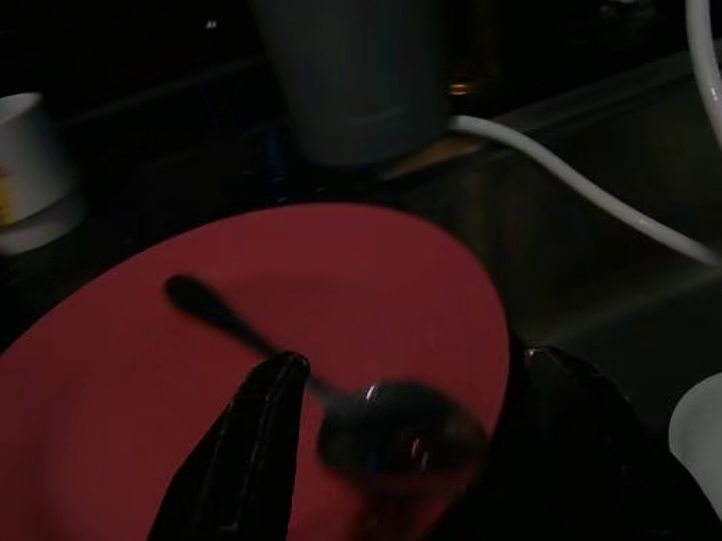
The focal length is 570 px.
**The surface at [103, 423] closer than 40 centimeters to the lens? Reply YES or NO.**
YES

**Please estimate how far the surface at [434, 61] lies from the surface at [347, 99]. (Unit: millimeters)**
63

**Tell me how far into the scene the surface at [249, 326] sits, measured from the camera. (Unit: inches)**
10.2

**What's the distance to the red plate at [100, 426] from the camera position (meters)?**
0.229

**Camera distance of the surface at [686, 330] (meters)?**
0.471

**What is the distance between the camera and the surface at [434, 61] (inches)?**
14.2

